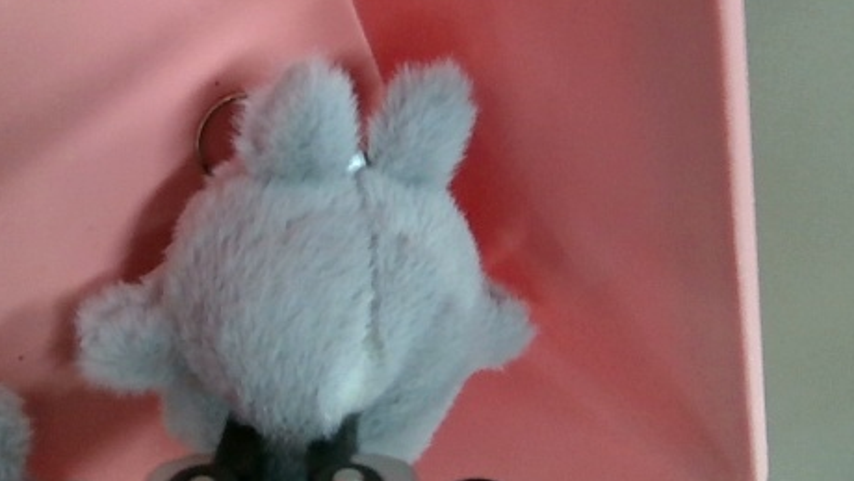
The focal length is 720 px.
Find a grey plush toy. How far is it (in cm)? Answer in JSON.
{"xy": [320, 292], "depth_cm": 13.0}
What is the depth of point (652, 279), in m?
0.15
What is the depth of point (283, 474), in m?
0.13
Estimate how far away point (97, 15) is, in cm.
15.1
